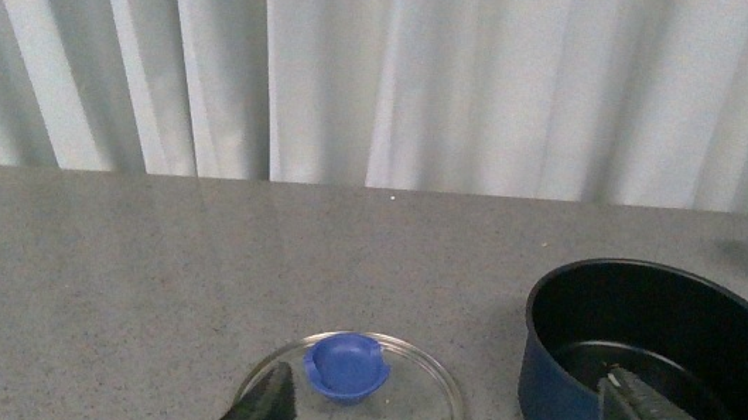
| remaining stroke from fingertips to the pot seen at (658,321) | 0.288 metres. |
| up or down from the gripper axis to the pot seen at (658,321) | Down. |
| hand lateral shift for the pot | Right: 0.203 metres. |
